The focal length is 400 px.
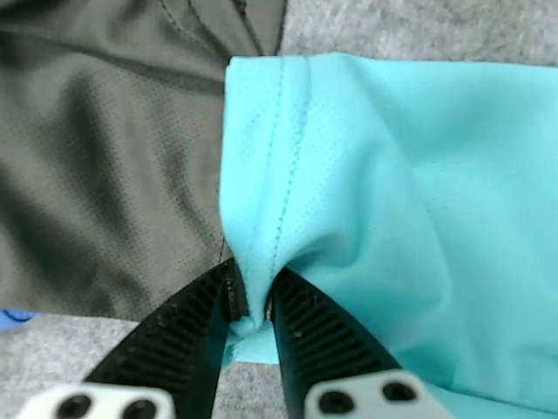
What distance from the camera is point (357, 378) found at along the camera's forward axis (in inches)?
3.05

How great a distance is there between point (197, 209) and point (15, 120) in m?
0.05

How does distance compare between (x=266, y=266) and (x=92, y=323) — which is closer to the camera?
(x=266, y=266)

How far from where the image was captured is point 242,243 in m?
0.11

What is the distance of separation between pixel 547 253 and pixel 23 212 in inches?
6.03

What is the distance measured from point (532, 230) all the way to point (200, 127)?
10.7cm

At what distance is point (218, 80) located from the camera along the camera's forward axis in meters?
0.11

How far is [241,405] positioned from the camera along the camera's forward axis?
5.55 inches

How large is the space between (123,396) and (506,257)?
11.4 centimetres

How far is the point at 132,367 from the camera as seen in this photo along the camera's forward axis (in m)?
0.08

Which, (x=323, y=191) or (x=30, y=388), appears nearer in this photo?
(x=323, y=191)

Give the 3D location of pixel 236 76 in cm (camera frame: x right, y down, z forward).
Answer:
(-0.9, -3.5, 11.0)

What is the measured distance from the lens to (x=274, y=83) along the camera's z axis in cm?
10.4

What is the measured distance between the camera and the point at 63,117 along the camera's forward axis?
108 millimetres

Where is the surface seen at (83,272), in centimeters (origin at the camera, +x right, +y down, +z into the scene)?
(-5.3, 1.9, 11.3)

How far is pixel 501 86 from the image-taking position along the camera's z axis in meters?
0.11

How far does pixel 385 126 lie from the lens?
11.1cm

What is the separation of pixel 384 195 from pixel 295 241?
0.097 feet

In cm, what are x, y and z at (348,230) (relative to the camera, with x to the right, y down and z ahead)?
(2.3, 0.7, 11.3)

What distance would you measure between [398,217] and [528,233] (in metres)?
0.04

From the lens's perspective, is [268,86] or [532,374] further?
[532,374]
